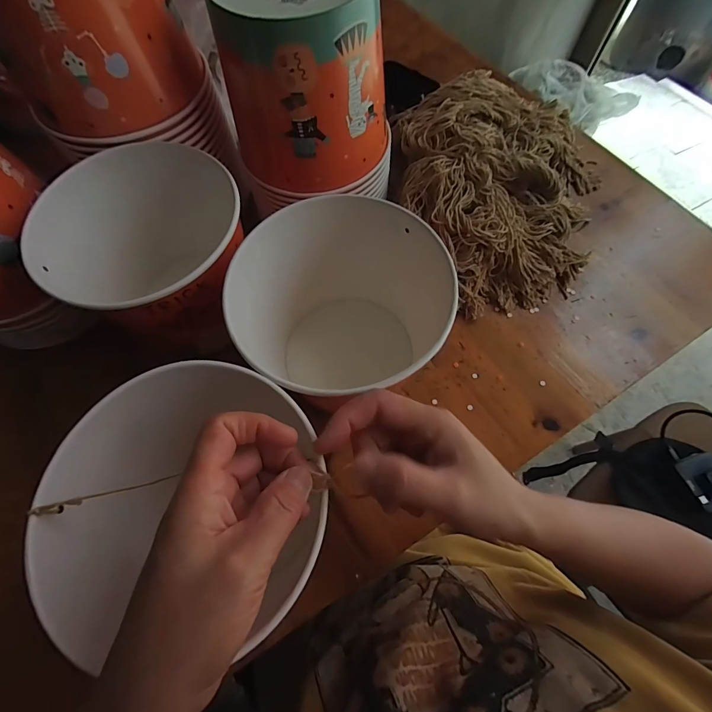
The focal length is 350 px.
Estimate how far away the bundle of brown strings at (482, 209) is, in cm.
41.1
